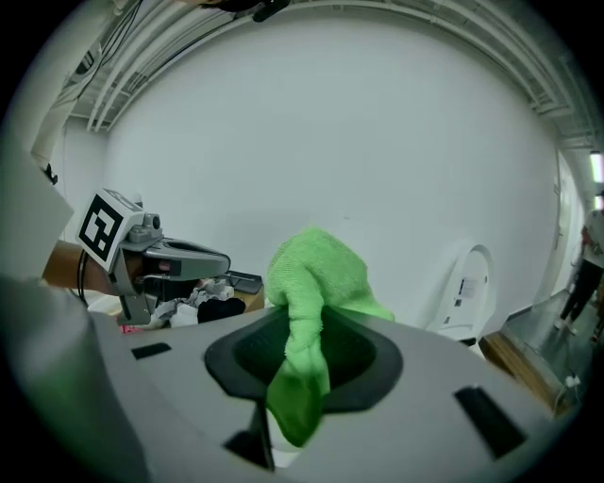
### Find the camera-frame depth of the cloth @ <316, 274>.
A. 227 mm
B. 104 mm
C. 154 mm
B

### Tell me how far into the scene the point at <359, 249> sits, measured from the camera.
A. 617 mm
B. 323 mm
A

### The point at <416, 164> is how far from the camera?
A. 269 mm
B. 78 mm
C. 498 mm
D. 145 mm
C

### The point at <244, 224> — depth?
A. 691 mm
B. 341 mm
A

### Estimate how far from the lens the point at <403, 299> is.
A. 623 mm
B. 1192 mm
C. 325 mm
A

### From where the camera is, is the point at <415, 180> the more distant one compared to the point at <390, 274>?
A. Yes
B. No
B

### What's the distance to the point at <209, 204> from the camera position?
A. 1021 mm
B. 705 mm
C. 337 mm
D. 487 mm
B

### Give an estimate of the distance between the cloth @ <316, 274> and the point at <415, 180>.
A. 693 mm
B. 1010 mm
A

